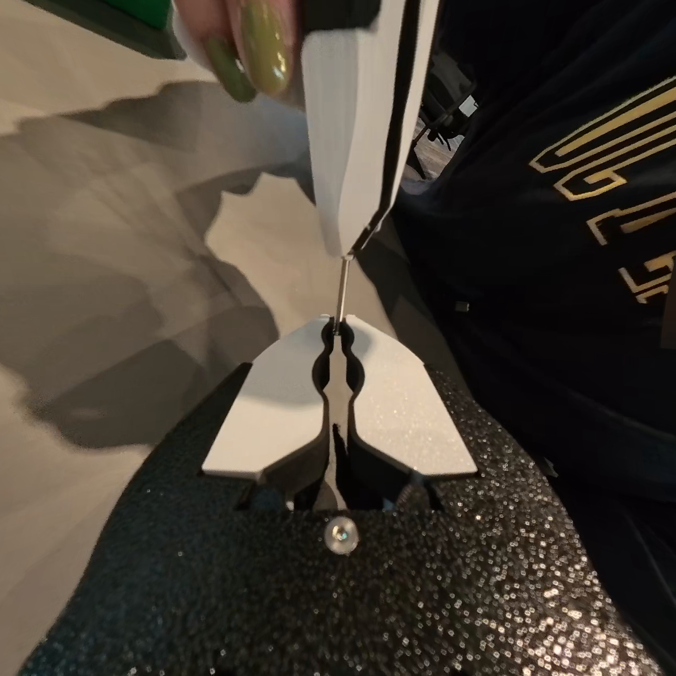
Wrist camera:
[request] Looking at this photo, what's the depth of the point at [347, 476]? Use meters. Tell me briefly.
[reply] The estimated depth of the point at [347, 476] from the camera is 0.147m.
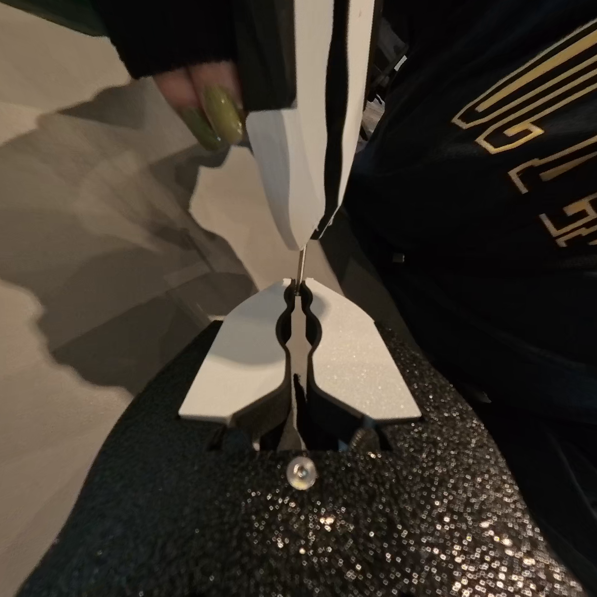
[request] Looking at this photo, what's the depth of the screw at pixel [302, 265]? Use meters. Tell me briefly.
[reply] The estimated depth of the screw at pixel [302, 265] from the camera is 0.133m.
